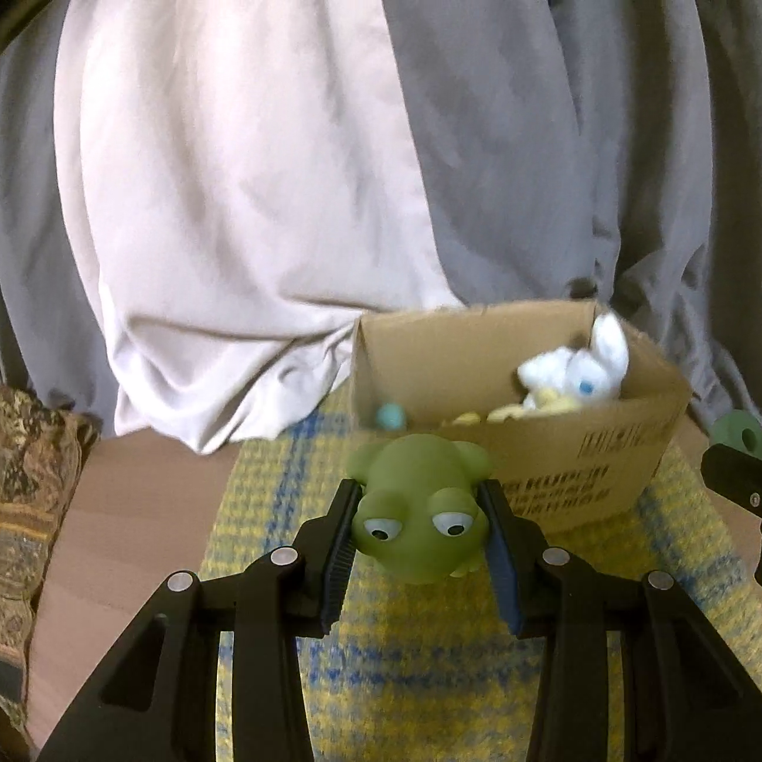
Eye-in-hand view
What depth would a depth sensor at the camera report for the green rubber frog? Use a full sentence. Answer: The green rubber frog lies at roughly 8.9 centimeters from the camera.
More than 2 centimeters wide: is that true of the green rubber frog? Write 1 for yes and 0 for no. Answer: 1
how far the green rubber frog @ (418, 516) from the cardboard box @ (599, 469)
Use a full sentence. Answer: As the crow flies, the green rubber frog to the cardboard box is 19.2 centimeters.
